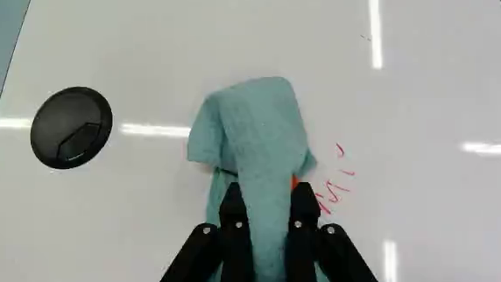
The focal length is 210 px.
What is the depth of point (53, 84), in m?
0.205
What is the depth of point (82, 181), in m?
0.186
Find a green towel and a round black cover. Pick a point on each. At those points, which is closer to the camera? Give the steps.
Green towel: at (263, 141), depth ~ 16.6 cm
Round black cover: at (71, 128), depth ~ 19.5 cm
Depths: 16.6 < 19.5
Closer: green towel
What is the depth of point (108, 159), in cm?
19.1
